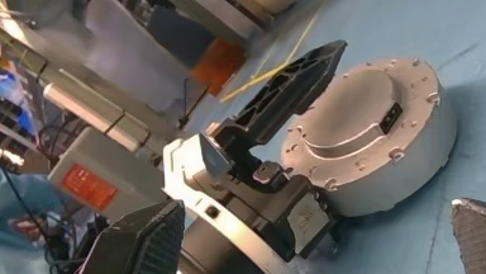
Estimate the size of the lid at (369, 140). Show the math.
Actual size ≈ 8.3 cm
Opposite edges: (320, 190), (436, 74)
Apparent size = √((436 - 320)² + (190 - 74)²) = 164 px
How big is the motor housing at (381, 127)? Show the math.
Actual size ≈ 8.2 cm
Opposite edges: (316, 188), (438, 77)
Apparent size = √((438 - 316)² + (188 - 77)²) = 165 px
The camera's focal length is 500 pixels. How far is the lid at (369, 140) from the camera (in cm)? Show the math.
Depth = focal length × actual size / apparent size = 500 × 8.3 / 164 = 25.3 cm
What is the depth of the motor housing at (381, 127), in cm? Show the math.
Depth = focal length × actual size / apparent size = 500 × 8.2 / 165 = 24.8 cm
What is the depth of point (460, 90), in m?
0.286
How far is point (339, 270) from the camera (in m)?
0.273
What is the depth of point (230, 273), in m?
0.238
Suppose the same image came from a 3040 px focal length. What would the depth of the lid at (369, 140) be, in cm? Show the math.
Depth = focal length × actual size / apparent size = 3040 × 8.3 / 164 = 153.9 cm
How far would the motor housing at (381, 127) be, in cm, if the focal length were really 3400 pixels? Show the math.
Depth = focal length × actual size / apparent size = 3400 × 8.2 / 165 = 169.0 cm
